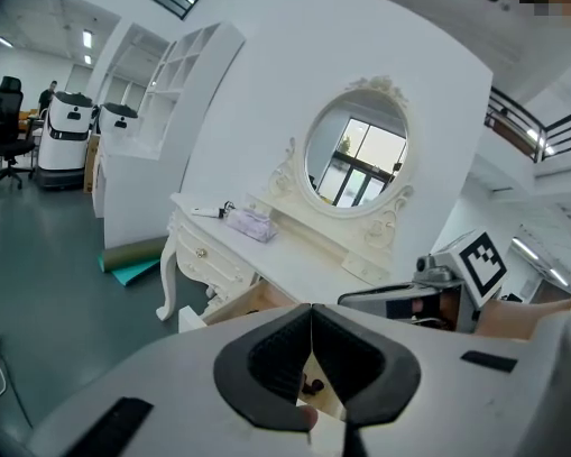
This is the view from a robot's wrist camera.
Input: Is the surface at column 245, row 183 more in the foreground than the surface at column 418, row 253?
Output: no
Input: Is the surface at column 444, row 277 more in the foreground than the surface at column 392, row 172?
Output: yes
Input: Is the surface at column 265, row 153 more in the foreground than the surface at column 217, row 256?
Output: no
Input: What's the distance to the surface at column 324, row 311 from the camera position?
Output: 9.3 cm
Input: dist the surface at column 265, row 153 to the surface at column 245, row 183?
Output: 21.3 cm
